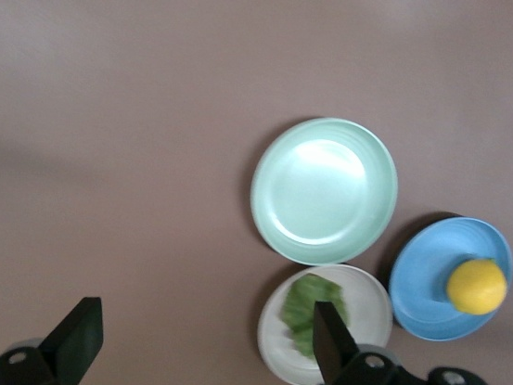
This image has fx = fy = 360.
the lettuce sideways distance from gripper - right by 11.3 centimetres
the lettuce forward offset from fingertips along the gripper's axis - 32.5 centimetres
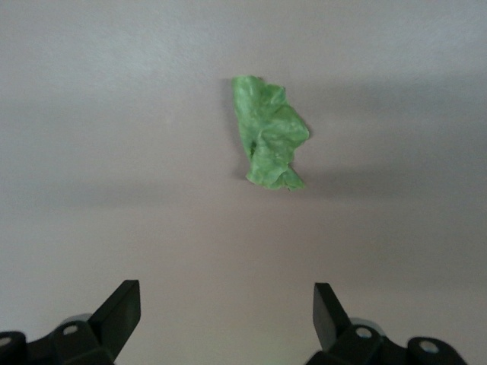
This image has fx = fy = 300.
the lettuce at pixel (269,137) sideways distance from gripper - right by 3.6 centimetres
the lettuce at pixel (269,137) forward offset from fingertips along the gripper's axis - 16.7 centimetres
